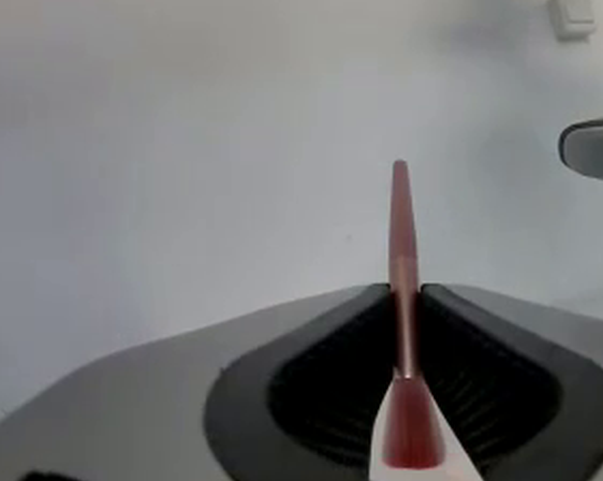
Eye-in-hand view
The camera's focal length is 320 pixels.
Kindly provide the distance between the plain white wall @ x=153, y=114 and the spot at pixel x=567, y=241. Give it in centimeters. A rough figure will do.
84 cm
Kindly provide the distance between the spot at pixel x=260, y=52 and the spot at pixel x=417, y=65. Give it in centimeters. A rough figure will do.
29 cm
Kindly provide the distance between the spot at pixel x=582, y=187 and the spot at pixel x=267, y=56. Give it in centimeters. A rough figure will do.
66 cm
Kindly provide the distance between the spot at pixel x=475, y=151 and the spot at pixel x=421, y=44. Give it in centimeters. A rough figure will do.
22 cm
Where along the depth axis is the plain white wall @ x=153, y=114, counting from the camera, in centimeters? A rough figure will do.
61 cm
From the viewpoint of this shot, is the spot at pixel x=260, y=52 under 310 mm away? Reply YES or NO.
NO
